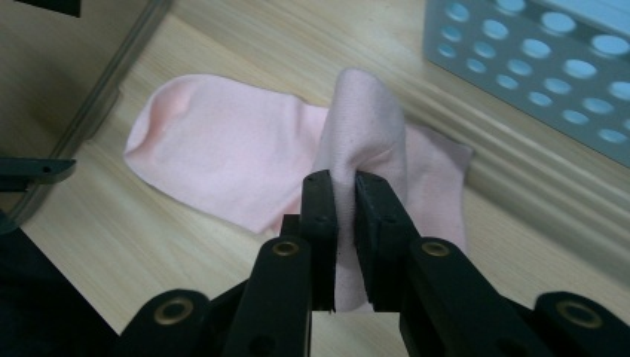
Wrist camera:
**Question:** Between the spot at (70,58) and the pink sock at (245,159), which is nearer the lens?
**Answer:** the pink sock at (245,159)

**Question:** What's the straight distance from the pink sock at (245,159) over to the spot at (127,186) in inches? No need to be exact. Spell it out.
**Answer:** three inches

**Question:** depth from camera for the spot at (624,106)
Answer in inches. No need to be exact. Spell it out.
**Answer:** four inches

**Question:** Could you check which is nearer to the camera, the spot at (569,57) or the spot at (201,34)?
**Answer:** the spot at (569,57)

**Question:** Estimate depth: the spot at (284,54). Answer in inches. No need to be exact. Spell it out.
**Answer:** eight inches

